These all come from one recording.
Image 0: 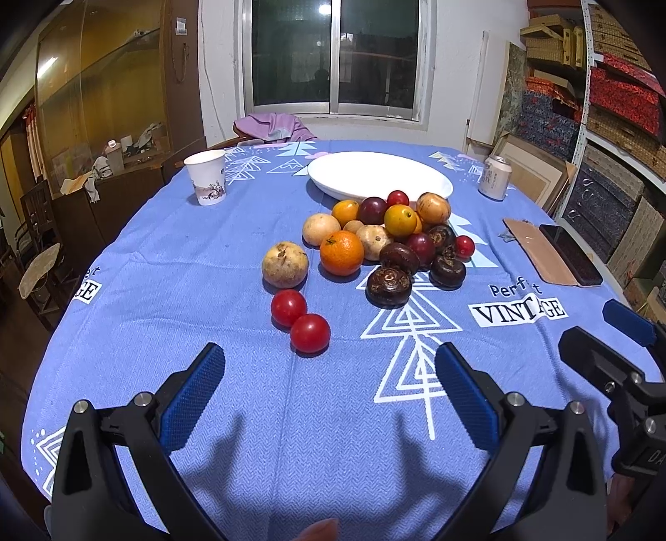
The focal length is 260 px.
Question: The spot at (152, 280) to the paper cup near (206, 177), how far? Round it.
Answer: Best guess: 8 inches.

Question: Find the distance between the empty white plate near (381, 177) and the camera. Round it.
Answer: 19 inches from the camera.

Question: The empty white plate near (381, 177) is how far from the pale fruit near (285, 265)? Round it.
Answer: About 13 inches apart.

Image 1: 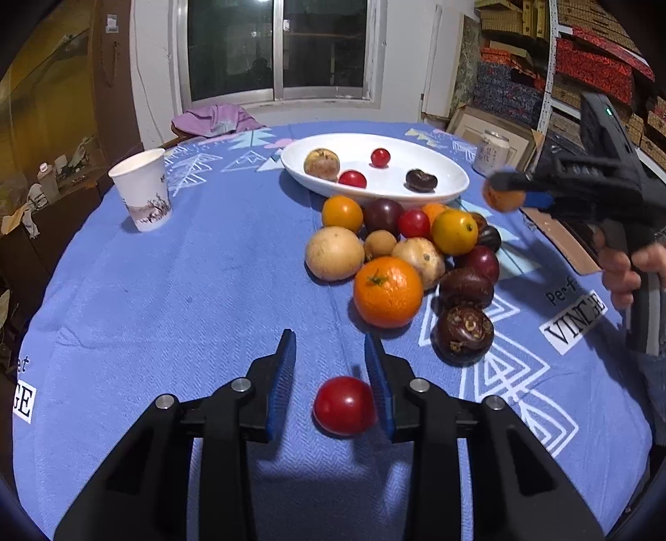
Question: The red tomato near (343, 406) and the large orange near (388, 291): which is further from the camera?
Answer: The large orange is further away.

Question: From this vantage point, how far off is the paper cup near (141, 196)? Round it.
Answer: It's 9 inches away.

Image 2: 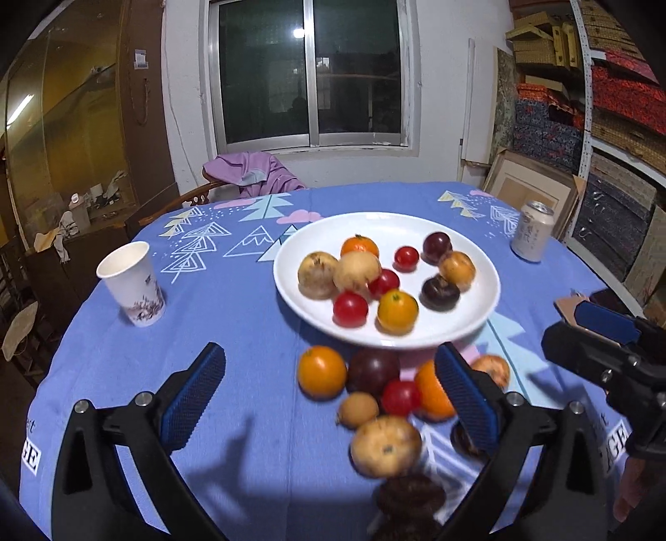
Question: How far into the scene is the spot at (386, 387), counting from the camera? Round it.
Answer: Maybe 6 inches.

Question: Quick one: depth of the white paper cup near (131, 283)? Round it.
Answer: Roughly 8 inches.

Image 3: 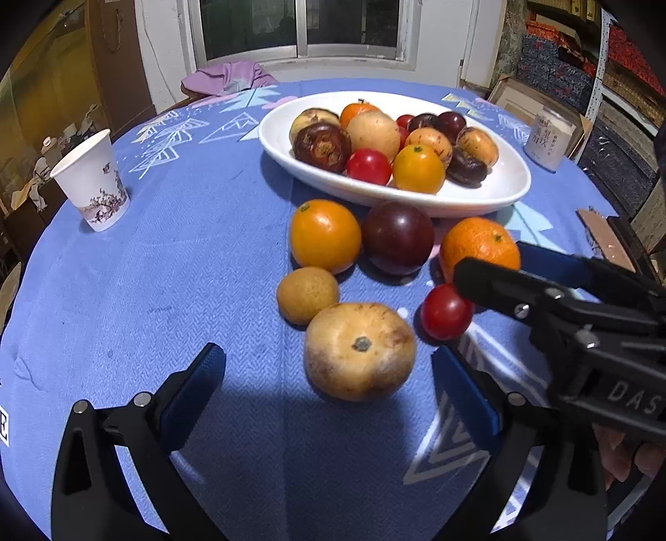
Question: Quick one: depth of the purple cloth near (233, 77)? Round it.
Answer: 29 inches.

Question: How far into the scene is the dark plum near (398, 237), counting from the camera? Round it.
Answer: Its depth is about 5 inches.

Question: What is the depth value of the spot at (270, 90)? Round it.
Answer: Around 15 inches.

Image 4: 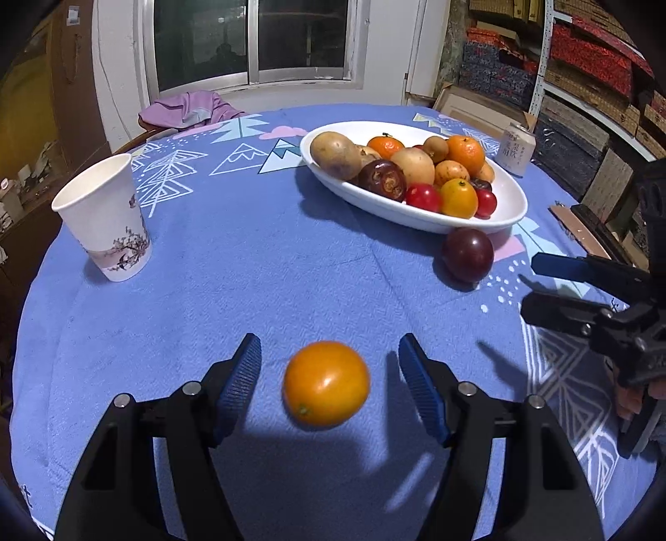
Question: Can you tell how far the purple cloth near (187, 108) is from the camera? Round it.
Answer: The depth is 28 inches.

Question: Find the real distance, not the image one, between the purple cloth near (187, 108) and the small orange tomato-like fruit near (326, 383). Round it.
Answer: Best guess: 42 inches.

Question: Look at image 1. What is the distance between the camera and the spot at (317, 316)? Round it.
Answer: Its depth is about 7 inches.

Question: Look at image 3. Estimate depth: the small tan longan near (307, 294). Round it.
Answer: 4 inches or so.

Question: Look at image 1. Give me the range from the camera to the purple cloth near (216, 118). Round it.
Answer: Estimated at 35 inches.

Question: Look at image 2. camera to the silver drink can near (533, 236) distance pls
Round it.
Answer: I'd estimate 12 inches.

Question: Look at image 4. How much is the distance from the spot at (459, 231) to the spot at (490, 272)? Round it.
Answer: 2 inches

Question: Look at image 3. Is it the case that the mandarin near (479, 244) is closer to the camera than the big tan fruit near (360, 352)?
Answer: No

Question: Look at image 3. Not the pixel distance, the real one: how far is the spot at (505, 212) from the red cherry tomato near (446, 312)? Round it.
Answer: They're about 6 inches apart.

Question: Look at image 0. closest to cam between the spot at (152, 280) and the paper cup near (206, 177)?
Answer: The spot at (152, 280) is nearer the lens.

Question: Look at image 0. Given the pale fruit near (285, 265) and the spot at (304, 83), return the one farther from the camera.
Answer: The spot at (304, 83) is farther.

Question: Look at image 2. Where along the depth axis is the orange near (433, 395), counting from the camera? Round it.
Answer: That's 6 inches.

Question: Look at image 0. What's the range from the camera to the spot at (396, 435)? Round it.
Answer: 6 inches or so.

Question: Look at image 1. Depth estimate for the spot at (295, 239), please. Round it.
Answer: Depth: 9 inches.

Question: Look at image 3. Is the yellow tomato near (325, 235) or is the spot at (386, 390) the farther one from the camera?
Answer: The yellow tomato near (325, 235) is further.

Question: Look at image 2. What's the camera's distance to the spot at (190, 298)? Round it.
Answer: 11 inches or so.

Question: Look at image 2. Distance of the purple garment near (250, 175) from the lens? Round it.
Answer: 39 inches, roughly.

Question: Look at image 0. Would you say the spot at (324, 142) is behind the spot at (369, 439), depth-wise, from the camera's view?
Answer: Yes

